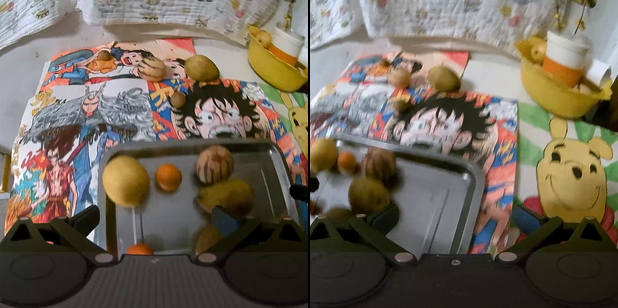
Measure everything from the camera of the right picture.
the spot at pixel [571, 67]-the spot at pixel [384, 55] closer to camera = the spot at pixel [571, 67]
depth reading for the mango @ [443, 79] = 12.3 inches
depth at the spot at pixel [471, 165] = 9.6 inches
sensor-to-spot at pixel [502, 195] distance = 8.6 inches
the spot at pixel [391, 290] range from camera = 1.4 inches
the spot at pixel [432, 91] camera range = 13.7 inches
